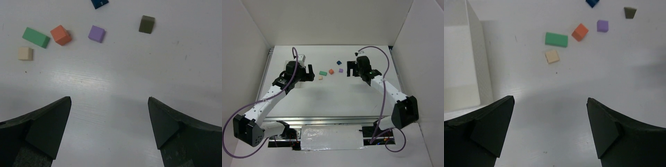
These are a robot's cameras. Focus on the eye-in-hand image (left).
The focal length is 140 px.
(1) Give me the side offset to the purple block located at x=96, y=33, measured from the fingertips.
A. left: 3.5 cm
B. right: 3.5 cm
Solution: A
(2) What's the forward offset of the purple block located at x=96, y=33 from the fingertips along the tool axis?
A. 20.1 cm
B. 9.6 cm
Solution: A
